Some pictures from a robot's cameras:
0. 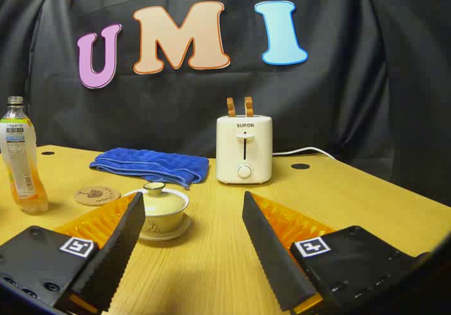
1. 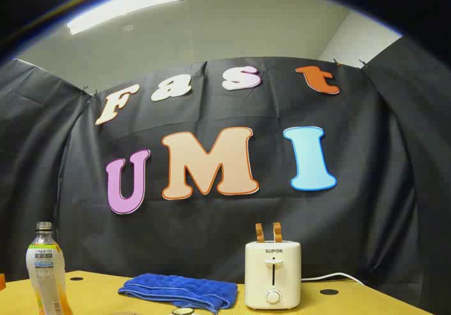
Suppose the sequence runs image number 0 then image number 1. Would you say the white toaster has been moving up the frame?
No.
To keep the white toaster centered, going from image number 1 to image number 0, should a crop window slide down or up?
Up.
